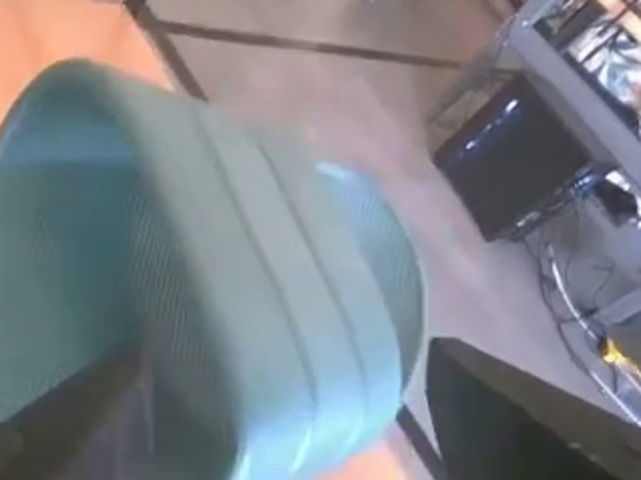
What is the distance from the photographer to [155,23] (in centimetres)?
219.7

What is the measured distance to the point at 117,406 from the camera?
0.078m

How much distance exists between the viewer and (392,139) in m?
2.724

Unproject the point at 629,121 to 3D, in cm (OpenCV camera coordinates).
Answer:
(115.0, -44.4, 269.1)

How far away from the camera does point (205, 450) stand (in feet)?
0.363

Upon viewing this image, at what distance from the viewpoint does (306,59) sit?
270.8cm

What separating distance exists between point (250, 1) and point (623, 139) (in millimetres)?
1543

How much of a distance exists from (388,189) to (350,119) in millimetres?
354

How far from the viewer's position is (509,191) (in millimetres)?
2654

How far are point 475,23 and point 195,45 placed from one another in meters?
2.672

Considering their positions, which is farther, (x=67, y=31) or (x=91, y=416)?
(x=67, y=31)

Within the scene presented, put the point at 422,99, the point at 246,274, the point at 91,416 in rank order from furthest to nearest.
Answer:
the point at 422,99
the point at 246,274
the point at 91,416

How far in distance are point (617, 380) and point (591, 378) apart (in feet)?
0.536

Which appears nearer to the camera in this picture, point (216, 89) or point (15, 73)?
point (15, 73)

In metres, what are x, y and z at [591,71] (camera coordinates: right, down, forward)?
(1.069, -0.674, 2.845)

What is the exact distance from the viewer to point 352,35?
3.142 meters

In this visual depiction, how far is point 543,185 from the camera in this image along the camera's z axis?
2581mm

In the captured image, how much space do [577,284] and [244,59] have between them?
161.5 cm

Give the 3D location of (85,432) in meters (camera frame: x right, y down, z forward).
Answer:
(-0.026, 0.021, 0.067)

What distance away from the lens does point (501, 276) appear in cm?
257.0

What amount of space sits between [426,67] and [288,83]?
119.0 cm

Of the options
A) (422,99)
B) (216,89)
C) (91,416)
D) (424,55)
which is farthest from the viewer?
(424,55)

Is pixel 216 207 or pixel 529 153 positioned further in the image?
pixel 529 153
